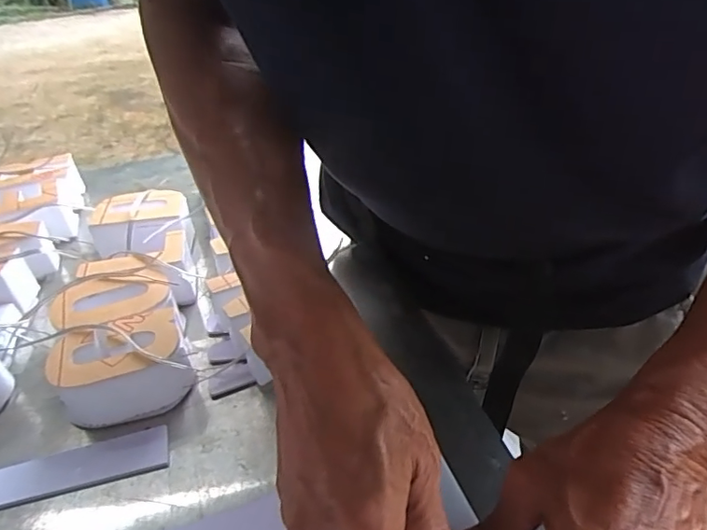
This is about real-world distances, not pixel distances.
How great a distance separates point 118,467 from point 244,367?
4.07 inches

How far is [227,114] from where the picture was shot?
0.298 meters

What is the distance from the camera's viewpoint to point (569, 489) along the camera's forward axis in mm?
233

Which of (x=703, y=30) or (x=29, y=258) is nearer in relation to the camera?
(x=703, y=30)

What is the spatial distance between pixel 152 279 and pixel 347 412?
0.254 meters

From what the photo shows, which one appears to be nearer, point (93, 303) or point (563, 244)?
point (563, 244)

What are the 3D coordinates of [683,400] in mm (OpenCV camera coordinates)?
(154, 64, 240)

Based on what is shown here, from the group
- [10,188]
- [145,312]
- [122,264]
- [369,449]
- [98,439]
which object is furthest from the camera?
[10,188]

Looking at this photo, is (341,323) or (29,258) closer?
(341,323)

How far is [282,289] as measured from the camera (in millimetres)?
249

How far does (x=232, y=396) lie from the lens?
378 millimetres

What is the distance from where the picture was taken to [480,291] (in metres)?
0.443

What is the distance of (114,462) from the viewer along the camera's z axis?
1.107ft

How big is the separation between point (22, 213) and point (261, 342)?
387 millimetres

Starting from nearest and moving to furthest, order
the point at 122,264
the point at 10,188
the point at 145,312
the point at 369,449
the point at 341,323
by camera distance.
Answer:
1. the point at 369,449
2. the point at 341,323
3. the point at 145,312
4. the point at 122,264
5. the point at 10,188

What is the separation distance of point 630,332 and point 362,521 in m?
0.305

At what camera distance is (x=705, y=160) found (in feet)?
1.055

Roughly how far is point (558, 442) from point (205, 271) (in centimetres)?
39.3

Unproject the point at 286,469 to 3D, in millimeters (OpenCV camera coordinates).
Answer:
(-30, 93, 232)

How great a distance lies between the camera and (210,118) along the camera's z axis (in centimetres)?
29.9

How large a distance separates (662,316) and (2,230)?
571 millimetres

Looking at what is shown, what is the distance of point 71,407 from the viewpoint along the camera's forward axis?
375mm

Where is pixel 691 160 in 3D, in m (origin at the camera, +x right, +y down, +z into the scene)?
(0.206, -0.062, 0.325)
